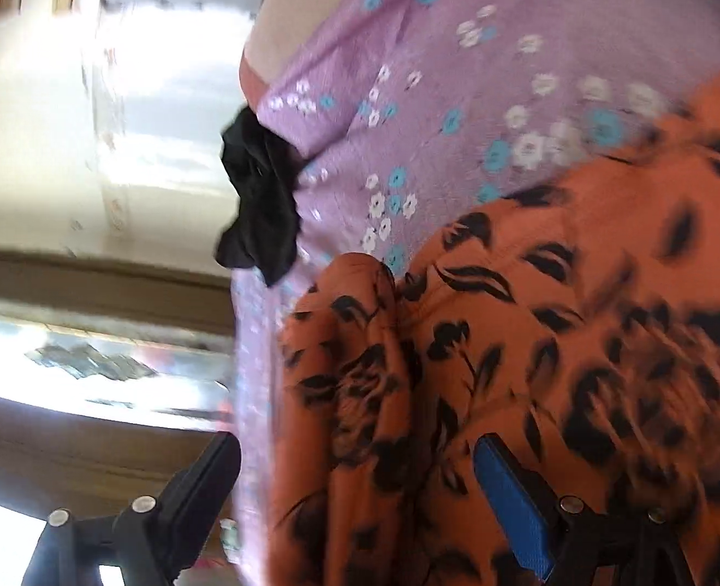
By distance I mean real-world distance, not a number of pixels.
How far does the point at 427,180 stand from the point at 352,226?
115mm

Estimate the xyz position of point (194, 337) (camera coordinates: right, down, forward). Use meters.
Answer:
(-0.594, 0.143, 1.092)

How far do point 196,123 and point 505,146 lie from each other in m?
1.69

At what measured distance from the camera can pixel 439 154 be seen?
0.791ft

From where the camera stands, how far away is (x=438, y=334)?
15.5cm

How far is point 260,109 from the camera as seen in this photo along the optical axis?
475 millimetres

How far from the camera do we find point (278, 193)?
533 millimetres

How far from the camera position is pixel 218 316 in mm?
1161

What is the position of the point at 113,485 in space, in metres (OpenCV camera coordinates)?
(-0.795, 0.579, 0.720)

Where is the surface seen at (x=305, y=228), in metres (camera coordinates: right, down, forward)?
(-0.080, -0.097, 0.488)

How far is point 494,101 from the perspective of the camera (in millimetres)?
195

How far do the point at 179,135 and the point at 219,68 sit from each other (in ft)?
1.31

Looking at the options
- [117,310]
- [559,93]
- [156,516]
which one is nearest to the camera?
[156,516]

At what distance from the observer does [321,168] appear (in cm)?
46.0

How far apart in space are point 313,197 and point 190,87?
150.4cm

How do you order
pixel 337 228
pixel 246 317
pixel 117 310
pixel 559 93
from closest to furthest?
1. pixel 559 93
2. pixel 337 228
3. pixel 246 317
4. pixel 117 310

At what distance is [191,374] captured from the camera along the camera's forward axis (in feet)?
3.43

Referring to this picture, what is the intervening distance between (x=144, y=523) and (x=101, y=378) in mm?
1188

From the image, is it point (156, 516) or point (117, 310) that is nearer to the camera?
point (156, 516)

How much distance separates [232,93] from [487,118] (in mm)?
1731

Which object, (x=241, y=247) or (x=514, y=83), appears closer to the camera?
(x=514, y=83)

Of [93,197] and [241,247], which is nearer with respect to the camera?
[241,247]

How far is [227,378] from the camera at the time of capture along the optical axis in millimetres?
1104
